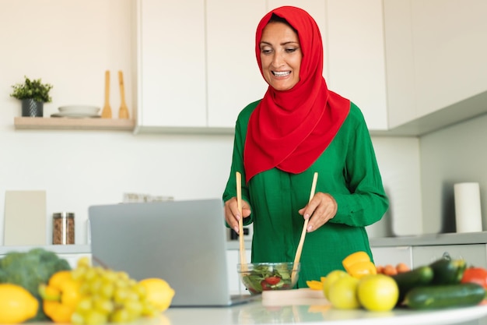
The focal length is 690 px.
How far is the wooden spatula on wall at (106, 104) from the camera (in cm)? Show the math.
Edges: (106, 70), (106, 118)
Real size ~ 27.1 cm
Size in the image = 118 - 70 = 48 px
Distance = focal length * real size / size in the image = 690 * 27.1 / 48 = 389.6 cm
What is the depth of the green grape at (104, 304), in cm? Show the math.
Edges: (92, 301), (114, 309)
Real size ~ 3.3 cm
Size in the image = sqrt((114 - 92)**2 + (309 - 301)**2) = 23 px
Distance = focal length * real size / size in the image = 690 * 3.3 / 23 = 99.0 cm
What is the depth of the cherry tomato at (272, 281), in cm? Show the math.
Edges: (264, 280), (280, 280)
Real size ~ 3.7 cm
Size in the image = 280 - 264 = 16 px
Distance = focal length * real size / size in the image = 690 * 3.7 / 16 = 159.6 cm
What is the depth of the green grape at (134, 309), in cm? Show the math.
Edges: (123, 308), (142, 308)
Real size ~ 2.9 cm
Size in the image = 142 - 123 = 19 px
Distance = focal length * real size / size in the image = 690 * 2.9 / 19 = 105.3 cm
